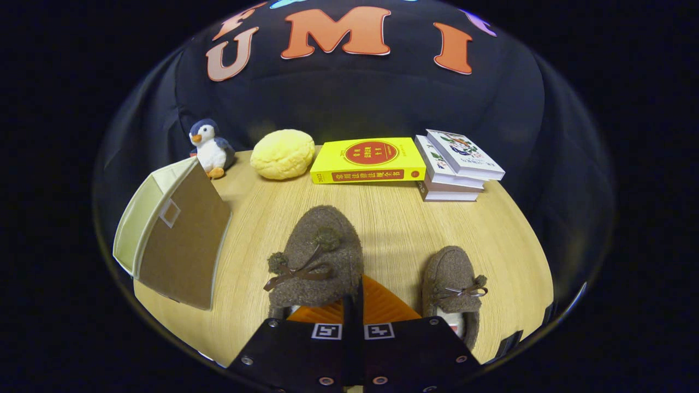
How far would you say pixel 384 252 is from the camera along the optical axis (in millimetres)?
284

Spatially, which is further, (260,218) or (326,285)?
(260,218)

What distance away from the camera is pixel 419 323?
2.51 inches

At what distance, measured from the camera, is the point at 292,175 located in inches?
16.32

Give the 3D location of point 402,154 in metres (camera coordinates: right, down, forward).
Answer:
(0.115, -0.137, 0.413)

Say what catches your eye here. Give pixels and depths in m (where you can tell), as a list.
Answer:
- thick yellow book (367,159): 0.410 m
- storage box (174,239)
- plush penguin (210,149): 0.391 m
- yellow bun-shaped cushion (283,154): 0.369 m
- wooden table (393,218): 0.346 m

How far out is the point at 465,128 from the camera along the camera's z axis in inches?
22.01

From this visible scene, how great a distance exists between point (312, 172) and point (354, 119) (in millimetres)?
333

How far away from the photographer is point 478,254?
26.8 cm

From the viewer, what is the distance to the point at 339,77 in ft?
1.497

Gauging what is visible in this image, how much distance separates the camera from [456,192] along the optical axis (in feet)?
1.253

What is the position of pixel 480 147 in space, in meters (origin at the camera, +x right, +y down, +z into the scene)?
(0.548, -0.281, 0.609)

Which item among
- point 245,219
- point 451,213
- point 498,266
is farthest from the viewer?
point 451,213

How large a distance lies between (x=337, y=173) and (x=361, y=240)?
18.5cm

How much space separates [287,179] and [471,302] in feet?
1.539

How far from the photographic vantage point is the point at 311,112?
1.848ft

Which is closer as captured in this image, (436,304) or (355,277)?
(355,277)

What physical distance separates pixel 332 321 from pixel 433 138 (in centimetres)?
55.3
